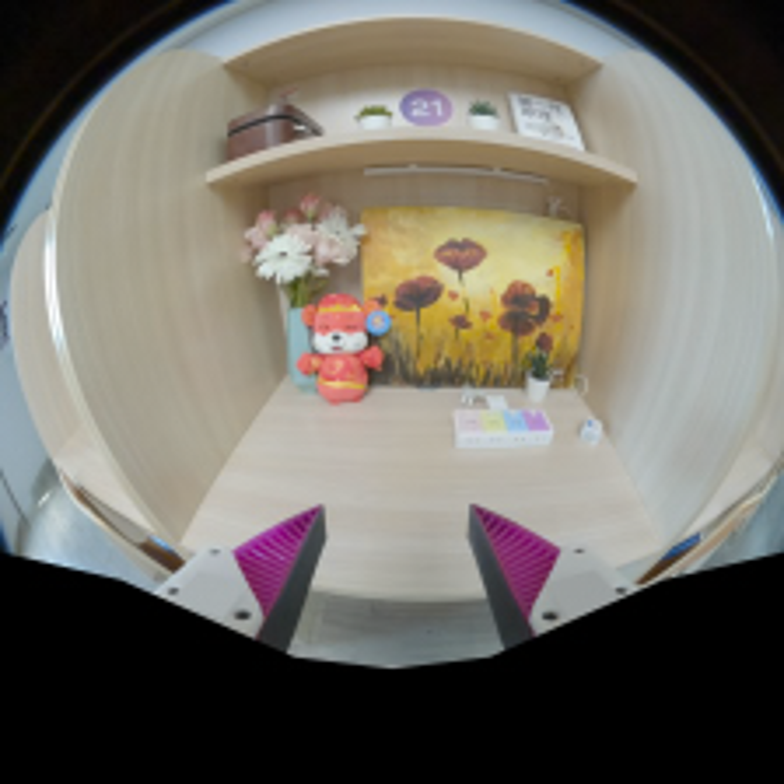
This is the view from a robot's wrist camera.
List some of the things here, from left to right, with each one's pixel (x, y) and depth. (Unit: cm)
- pink and white flowers: [295, 250], 52.1 cm
- blue vase: [299, 337], 63.4 cm
- red plush toy: [341, 358], 62.0 cm
- poppy flower painting: [470, 292], 60.7 cm
- white pill organizer box: [474, 428], 51.3 cm
- small potted plant: [537, 379], 62.0 cm
- small white cube: [593, 428], 50.4 cm

